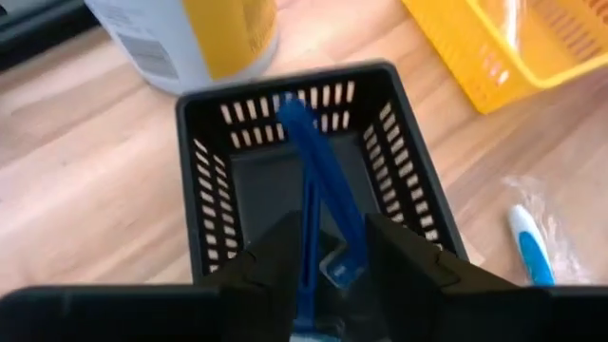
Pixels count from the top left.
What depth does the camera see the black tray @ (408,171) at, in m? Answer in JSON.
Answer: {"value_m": 0.153}
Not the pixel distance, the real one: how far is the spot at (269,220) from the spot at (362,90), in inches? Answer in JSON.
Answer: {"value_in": 3.6}
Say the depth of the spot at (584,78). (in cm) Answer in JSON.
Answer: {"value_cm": 22.7}
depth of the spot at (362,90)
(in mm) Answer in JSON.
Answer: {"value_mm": 168}
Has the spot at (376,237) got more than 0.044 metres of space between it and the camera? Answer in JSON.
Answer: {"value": true}
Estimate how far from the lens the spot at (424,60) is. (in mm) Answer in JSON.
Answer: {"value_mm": 226}
